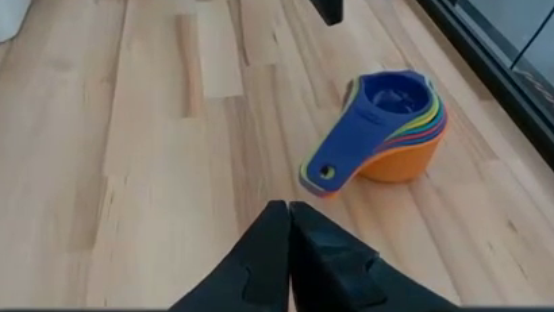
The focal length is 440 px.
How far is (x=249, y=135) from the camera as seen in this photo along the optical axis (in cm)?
41.1

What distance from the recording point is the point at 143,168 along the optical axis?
380mm

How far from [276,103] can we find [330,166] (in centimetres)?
15.1

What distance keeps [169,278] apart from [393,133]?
191mm

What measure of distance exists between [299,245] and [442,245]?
0.28 meters

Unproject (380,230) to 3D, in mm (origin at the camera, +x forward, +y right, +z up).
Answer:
(345, 79, -57)

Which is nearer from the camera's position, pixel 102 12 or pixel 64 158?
pixel 64 158

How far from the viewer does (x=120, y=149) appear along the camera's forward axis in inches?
15.55

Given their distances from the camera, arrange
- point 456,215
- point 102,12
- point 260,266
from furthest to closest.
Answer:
point 102,12 > point 456,215 > point 260,266

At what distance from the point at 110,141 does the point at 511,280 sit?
1.136 feet

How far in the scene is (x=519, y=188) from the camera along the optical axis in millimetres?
378

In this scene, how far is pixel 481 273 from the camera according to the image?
1.062 ft

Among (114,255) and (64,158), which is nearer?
(114,255)

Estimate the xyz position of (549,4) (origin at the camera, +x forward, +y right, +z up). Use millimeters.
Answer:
(2279, 1382, 772)

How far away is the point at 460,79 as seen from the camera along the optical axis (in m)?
0.48

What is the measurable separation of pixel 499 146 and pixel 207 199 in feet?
0.88

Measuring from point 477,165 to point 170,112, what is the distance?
0.29 meters

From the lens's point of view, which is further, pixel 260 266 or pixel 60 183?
pixel 60 183

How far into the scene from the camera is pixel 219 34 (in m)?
0.53

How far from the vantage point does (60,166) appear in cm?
37.9

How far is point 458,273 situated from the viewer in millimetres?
323

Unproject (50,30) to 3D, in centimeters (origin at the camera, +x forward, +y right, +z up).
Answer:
(53.1, -28.6, 15.9)

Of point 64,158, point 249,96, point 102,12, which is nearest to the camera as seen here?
point 64,158
